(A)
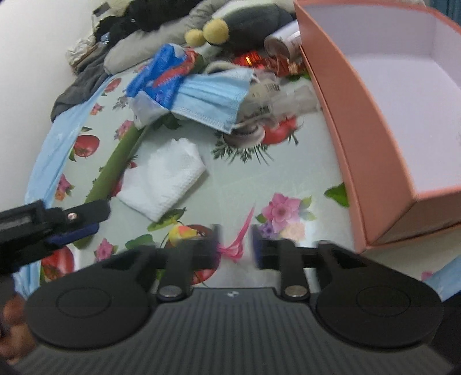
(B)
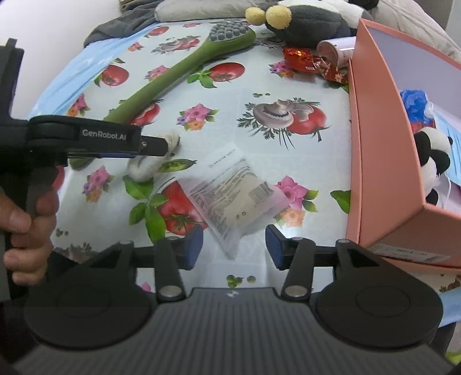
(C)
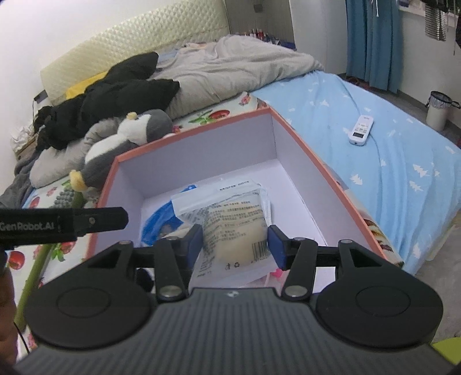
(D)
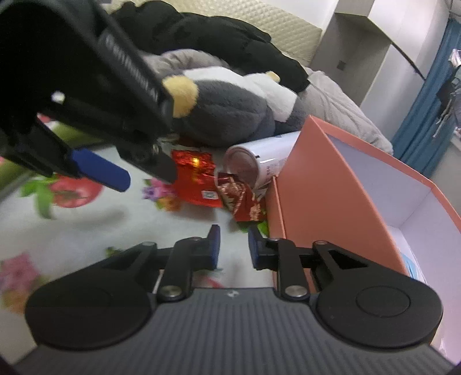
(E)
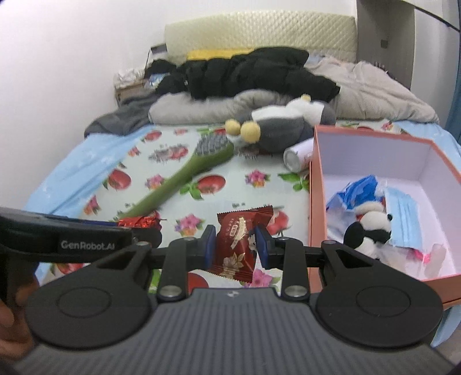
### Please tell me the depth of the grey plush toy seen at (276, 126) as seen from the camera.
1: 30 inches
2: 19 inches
2

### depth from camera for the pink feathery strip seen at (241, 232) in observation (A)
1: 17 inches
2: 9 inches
2

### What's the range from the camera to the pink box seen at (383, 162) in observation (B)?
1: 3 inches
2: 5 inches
2

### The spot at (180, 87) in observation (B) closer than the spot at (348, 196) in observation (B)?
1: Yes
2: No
2

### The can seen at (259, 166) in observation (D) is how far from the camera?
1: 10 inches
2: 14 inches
1

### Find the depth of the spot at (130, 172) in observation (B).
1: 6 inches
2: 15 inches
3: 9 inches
3

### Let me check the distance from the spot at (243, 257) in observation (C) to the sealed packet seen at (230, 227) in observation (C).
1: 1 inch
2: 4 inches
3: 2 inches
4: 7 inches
1

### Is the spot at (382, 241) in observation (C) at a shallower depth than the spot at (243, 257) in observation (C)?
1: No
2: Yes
1

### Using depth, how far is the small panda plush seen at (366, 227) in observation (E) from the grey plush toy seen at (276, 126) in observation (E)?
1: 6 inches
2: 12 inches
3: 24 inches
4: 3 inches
2

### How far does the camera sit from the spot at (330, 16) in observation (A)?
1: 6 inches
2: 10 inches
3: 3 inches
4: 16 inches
2

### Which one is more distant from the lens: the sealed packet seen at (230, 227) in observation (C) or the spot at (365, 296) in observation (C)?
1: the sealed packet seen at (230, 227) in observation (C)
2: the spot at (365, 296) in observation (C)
1

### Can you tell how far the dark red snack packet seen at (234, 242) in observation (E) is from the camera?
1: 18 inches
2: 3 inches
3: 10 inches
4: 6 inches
4

